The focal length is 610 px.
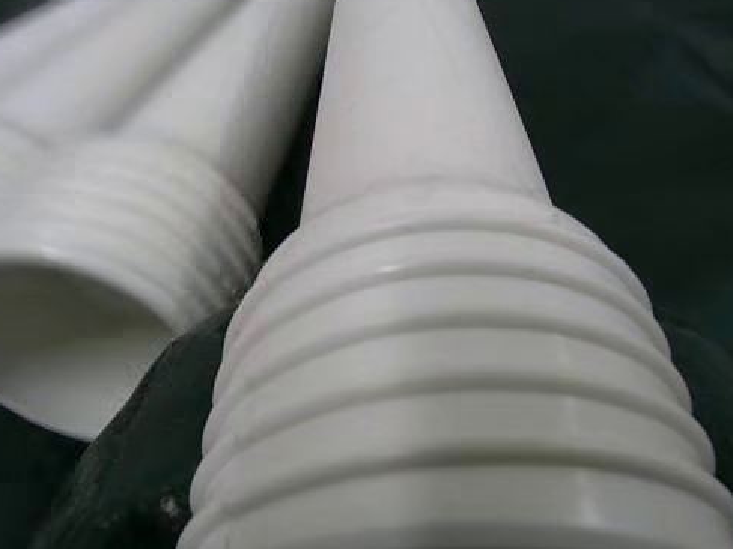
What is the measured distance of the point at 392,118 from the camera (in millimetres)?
84

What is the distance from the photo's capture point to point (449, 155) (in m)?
0.075

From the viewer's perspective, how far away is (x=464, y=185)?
66 mm

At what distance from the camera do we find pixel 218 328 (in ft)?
0.231

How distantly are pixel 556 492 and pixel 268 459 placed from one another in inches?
1.02

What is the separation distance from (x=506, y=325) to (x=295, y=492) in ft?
0.081

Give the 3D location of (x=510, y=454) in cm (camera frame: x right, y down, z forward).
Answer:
(1.3, 1.6, 5.3)

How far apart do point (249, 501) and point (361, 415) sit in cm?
1.3

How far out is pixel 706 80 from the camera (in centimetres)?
26.2

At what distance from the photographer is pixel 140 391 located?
0.066 meters

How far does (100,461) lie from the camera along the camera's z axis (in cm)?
6.1

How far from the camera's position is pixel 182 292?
7.9 cm

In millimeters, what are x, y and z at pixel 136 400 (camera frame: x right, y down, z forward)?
(-25, 13, 65)

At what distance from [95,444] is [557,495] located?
4.5 cm

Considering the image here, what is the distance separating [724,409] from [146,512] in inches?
2.34

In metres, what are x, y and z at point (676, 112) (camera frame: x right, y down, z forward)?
(0.124, -0.065, 0.241)

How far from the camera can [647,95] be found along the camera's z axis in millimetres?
254
